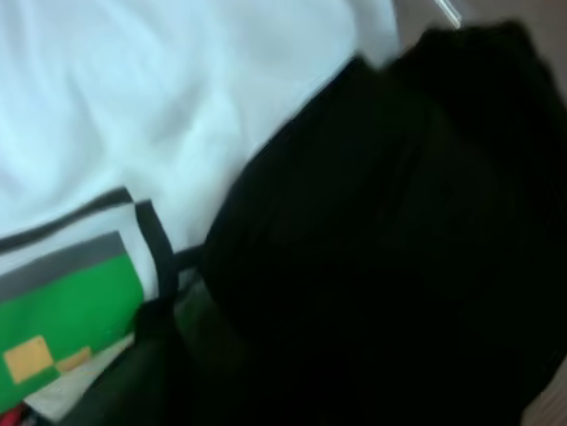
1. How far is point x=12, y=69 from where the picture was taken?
10.2 cm, roughly.
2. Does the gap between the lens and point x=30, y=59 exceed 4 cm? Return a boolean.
True
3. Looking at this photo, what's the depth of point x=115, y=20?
11.0 cm from the camera.
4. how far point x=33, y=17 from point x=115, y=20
roughly 2.1 cm
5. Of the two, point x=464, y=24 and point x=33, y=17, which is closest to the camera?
Point x=33, y=17 is in front.
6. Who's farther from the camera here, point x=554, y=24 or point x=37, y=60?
Point x=554, y=24, by depth.
